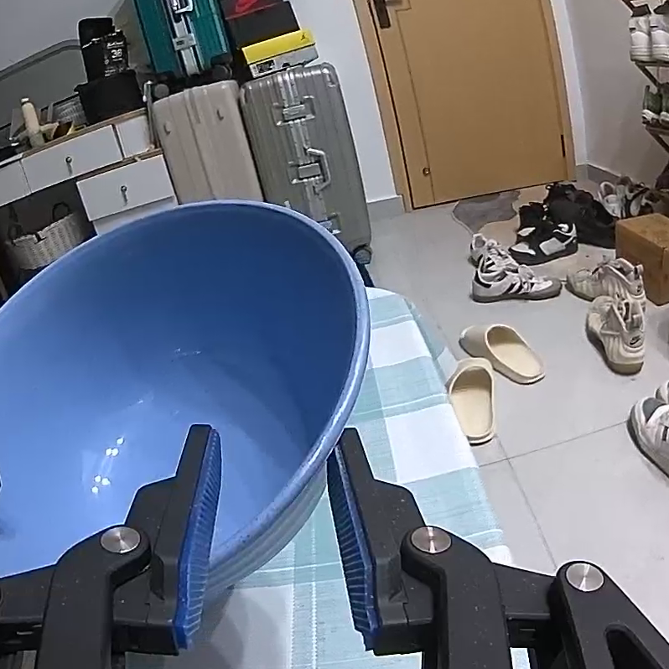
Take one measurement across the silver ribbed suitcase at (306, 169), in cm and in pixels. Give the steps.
Actual span ≈ 39.3 cm
Endpoints: (261, 181), (357, 157)
Span in the image = √((357 - 261)² + (181 - 157)²) = 99 px
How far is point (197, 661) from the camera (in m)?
0.282
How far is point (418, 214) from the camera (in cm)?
250.6
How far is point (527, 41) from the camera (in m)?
2.175
